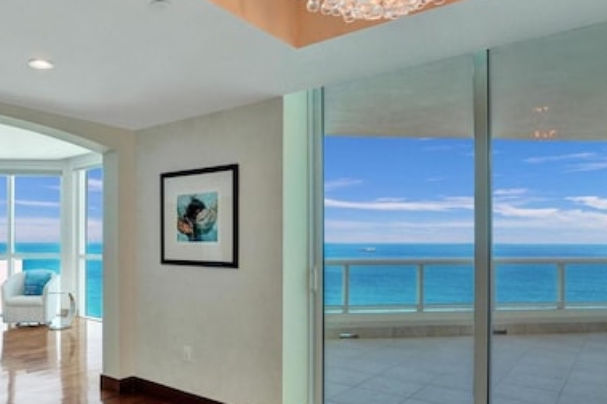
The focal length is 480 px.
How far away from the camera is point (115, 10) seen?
6.49 ft

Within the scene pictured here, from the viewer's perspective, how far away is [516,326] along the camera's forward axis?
2.99 m

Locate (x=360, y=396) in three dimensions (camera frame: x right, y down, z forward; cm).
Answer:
(39, 141, 353)

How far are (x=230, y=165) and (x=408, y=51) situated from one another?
1.49 meters

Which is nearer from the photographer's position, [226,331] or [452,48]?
[452,48]

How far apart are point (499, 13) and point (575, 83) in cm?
85

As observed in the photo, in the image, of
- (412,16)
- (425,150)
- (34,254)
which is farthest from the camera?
(34,254)

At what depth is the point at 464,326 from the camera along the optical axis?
3079 millimetres

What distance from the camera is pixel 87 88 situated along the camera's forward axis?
118 inches

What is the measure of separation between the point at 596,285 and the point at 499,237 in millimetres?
520

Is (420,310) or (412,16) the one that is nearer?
(412,16)

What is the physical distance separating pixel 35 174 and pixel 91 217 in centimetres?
118

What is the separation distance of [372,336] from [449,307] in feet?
2.33

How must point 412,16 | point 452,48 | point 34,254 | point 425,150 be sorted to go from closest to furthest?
point 412,16 → point 452,48 → point 425,150 → point 34,254

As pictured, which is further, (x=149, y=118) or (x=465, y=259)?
(x=149, y=118)

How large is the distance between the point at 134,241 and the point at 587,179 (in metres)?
3.25

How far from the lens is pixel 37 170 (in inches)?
295

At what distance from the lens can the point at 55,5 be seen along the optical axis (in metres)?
1.90

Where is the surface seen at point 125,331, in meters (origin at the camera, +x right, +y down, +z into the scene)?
(-1.56, 1.13, 4.00)

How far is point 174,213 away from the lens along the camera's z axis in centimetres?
386

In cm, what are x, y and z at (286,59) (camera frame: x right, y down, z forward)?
(-11, -77, 270)

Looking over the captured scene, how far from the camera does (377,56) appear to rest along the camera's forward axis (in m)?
2.76

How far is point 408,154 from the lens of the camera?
336 cm
